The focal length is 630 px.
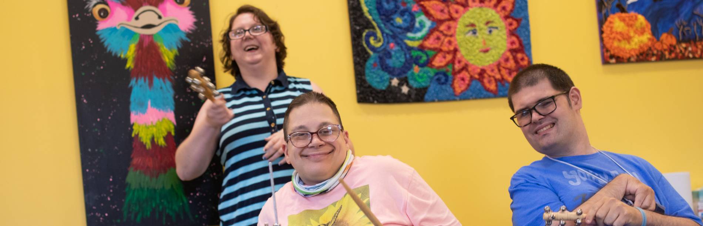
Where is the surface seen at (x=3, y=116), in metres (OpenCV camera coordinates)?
(-1.13, 0.01, 2.03)

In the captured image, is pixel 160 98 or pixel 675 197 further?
pixel 160 98

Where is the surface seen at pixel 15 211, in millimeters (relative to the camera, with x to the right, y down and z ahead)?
(-1079, 316, 2016)

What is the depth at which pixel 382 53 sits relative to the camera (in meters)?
2.33

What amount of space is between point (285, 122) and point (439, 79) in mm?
991

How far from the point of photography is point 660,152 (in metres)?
2.65

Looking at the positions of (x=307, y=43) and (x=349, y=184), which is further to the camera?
(x=307, y=43)

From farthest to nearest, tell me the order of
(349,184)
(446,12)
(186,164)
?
(446,12)
(186,164)
(349,184)

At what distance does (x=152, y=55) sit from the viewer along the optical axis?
2.13 meters

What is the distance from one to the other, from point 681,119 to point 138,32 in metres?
2.23

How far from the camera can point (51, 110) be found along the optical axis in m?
2.07

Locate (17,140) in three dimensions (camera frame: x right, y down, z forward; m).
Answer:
(-1.09, 0.09, 2.04)

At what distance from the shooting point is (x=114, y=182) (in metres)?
2.07

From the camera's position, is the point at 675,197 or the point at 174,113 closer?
the point at 675,197

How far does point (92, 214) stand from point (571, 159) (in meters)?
1.49

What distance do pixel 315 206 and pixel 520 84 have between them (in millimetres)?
632

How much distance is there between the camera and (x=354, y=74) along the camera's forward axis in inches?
92.0

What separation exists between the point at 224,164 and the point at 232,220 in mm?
209

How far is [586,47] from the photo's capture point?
8.59ft

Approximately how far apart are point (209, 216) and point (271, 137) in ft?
1.50

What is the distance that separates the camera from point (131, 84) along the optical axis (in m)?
2.11

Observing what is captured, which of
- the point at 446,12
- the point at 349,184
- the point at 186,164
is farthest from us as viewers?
the point at 446,12

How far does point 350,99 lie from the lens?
2324mm
